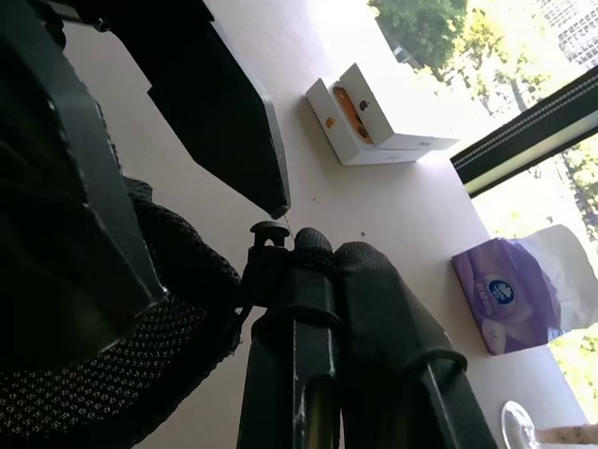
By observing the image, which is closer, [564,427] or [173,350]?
[173,350]

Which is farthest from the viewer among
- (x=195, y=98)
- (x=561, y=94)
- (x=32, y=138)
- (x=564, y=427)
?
(x=561, y=94)

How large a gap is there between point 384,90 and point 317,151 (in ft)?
0.32

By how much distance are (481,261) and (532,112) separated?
397 millimetres

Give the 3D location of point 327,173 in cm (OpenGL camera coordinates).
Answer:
(3.4, 4.8, -35.3)

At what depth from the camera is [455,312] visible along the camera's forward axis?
15.37 inches

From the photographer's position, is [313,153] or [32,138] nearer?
[32,138]

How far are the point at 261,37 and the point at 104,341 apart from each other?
1.270ft

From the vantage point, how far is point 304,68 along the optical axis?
1.342ft

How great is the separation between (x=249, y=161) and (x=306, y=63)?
14.04 inches

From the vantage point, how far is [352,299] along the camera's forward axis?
0.214ft

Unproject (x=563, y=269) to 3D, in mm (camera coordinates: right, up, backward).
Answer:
(283, -48, -373)

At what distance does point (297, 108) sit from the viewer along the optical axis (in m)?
0.37

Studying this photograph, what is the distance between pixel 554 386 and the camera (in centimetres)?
45.3

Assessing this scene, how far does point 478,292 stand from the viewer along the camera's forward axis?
0.40m

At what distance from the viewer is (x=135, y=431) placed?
0.10 meters

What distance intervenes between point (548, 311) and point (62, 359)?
1.385 feet

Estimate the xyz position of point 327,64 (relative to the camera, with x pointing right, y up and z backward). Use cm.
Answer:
(4.4, 19.6, -44.7)

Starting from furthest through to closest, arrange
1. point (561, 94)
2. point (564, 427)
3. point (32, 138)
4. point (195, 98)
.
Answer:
1. point (561, 94)
2. point (564, 427)
3. point (195, 98)
4. point (32, 138)

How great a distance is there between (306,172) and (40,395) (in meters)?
0.27

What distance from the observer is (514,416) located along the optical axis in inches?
14.12

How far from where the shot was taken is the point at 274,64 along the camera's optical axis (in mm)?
377
